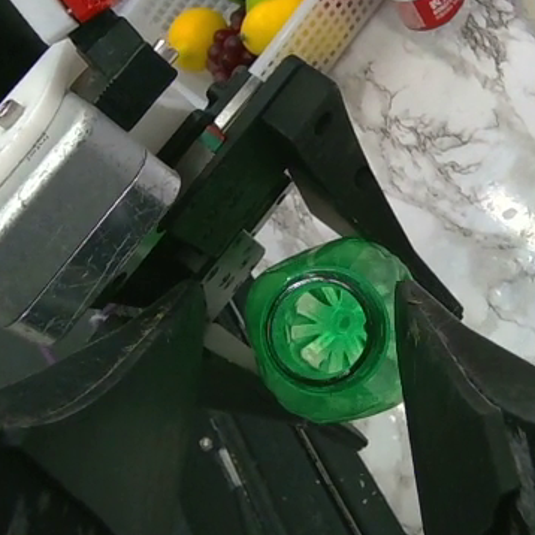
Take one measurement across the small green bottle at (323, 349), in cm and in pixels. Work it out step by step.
Physical size ≈ 5.4 cm
Edges: (318, 422), (331, 243)
Apparent size = √((331 − 318)² + (422 − 243)²) = 179 px
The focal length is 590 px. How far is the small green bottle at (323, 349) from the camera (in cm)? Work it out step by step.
Distance from the camera = focal length × physical size / apparent size = 590 × 5.4 / 179 = 17.8 cm
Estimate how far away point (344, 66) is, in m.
0.595
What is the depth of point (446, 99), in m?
0.514
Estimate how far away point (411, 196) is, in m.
0.496
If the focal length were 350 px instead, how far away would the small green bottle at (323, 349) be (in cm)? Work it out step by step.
Distance from the camera = focal length × physical size / apparent size = 350 × 5.4 / 179 = 10.6 cm
